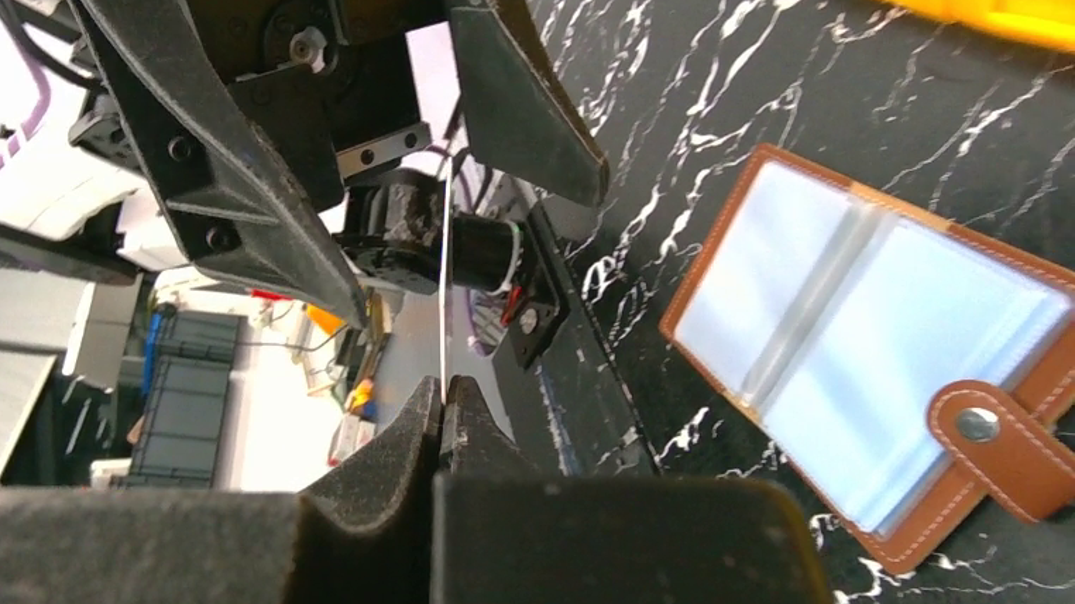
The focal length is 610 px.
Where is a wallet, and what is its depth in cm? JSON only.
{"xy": [869, 323], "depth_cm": 21.6}
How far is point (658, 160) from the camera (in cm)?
36.9
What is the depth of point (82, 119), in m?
0.310
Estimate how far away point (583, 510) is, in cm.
3.3
